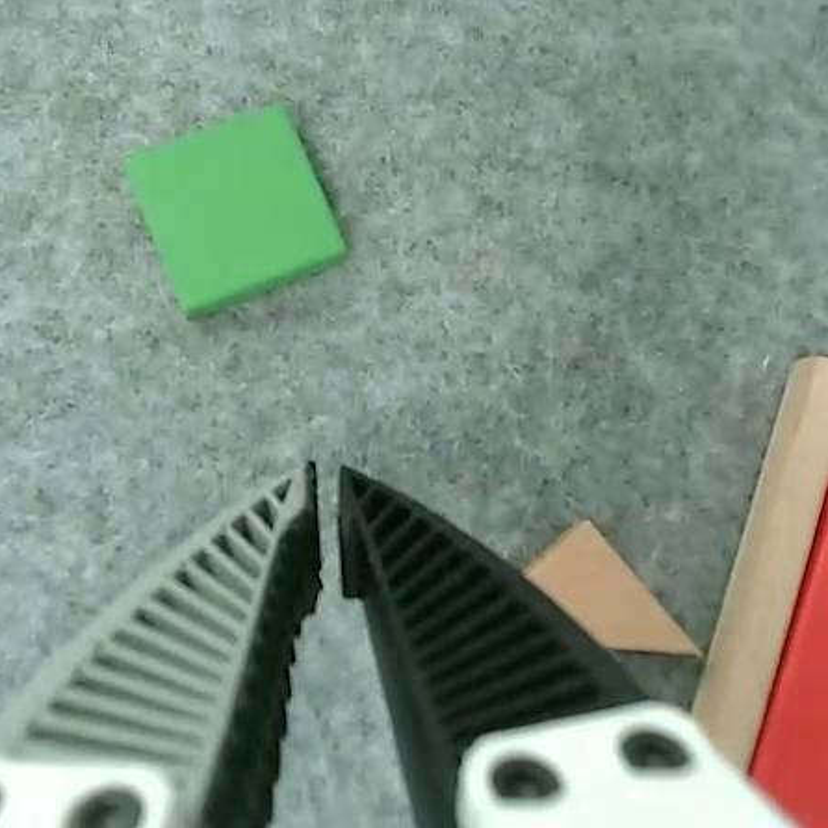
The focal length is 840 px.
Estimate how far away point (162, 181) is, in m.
0.171
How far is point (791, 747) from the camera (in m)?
0.158
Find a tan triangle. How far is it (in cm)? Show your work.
Position in the image: (608, 591)
Endpoints: (552, 542), (656, 653)
Apparent span = √((656 − 552)² + (653 − 542)²) = 152 px
Physical span ≈ 3.0 cm
Distance = focal length × physical span ÷ apparent span = 840 × 3.0 ÷ 152 = 16.6 cm
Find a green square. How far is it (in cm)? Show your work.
Position in the image: (231, 210)
Endpoints: (153, 241), (317, 175)
Apparent span = √((317 − 153)² + (241 − 175)²) = 177 px
Physical span ≈ 3.6 cm
Distance = focal length × physical span ÷ apparent span = 840 × 3.6 ÷ 177 = 17.1 cm
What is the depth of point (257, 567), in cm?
10.4
